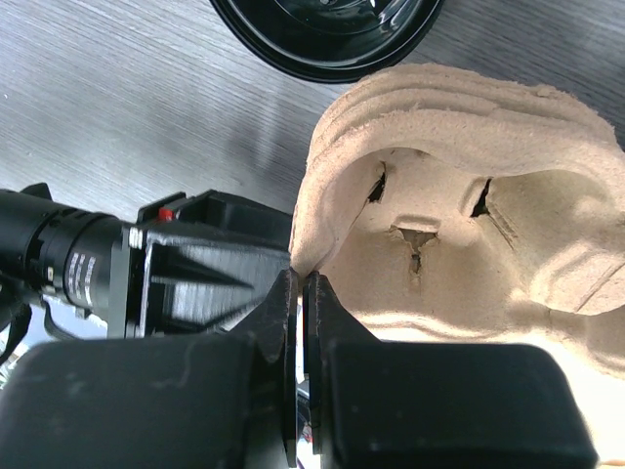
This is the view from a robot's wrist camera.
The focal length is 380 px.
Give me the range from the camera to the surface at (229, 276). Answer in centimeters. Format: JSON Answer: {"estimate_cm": 19.0}
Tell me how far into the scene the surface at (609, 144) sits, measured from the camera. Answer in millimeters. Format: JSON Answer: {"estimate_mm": 107}
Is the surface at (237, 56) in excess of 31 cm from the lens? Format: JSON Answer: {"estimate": false}
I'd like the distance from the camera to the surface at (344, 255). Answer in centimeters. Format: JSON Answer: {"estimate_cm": 17.6}
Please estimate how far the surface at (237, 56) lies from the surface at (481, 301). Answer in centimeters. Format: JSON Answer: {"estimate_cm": 18.1}
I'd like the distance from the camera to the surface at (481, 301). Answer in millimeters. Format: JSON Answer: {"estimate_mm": 162}
